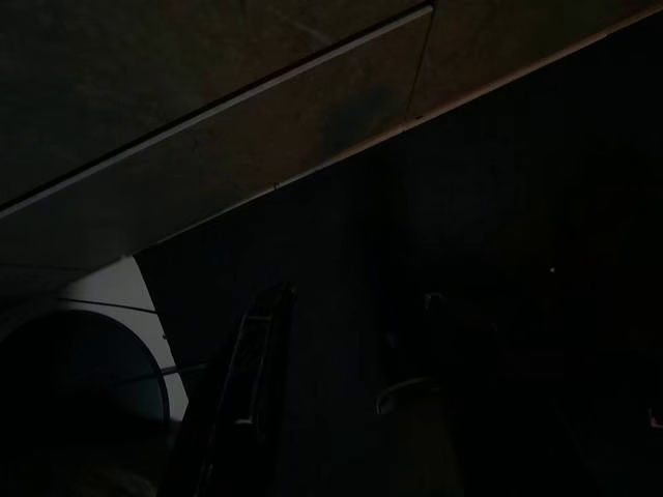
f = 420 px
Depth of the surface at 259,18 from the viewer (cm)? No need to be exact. About 27cm.
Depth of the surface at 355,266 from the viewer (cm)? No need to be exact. About 65cm.
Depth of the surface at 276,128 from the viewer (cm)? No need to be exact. About 43cm.
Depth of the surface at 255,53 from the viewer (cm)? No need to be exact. About 30cm.
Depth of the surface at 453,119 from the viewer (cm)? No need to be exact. About 66cm.
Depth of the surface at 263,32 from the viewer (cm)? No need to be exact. About 28cm.
